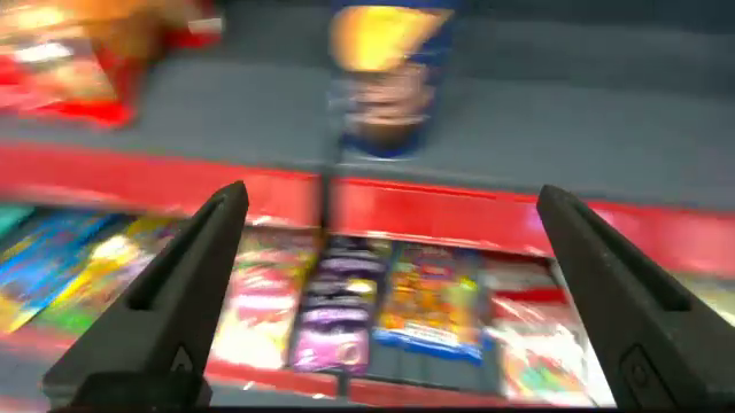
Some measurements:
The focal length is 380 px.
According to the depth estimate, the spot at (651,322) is 7.4 cm from the camera.
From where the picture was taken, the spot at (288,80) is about 33.1 cm away.
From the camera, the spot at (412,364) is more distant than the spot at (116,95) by 27.1 cm.
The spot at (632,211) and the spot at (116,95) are 37.7 cm apart.
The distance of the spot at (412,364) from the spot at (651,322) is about 52.6 cm.
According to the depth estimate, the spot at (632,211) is 23.8 cm from the camera.
